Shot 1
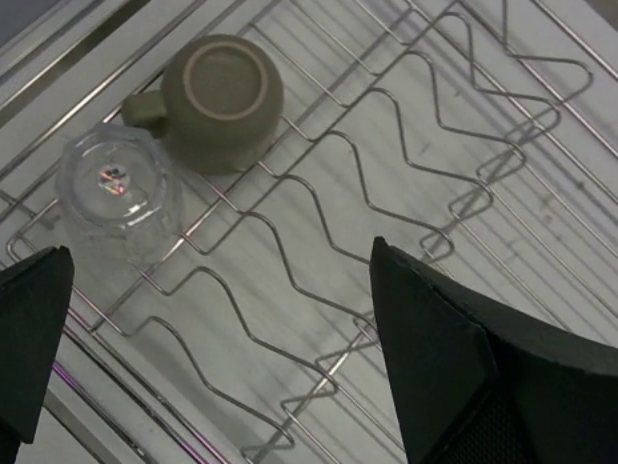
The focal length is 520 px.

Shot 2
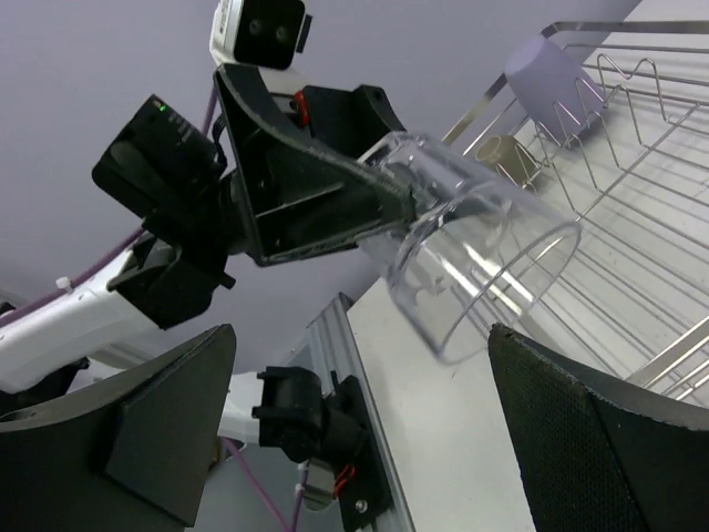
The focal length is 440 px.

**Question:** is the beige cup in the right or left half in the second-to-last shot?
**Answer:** Left

